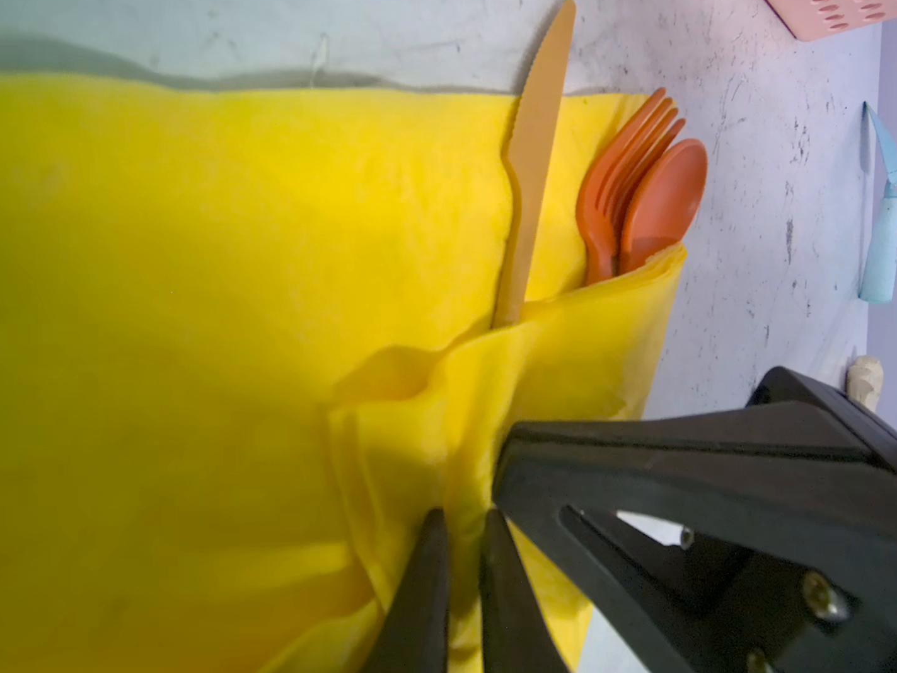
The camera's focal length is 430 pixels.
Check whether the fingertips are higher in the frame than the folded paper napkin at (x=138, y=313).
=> No.
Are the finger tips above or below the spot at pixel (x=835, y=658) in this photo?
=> Above.
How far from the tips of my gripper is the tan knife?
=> 89 mm.
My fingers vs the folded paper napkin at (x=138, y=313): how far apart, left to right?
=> Left 47 mm.
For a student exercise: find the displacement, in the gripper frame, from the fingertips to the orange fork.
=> Right 47 mm / up 56 mm / forward 73 mm.
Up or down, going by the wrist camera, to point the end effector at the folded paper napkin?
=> Up.
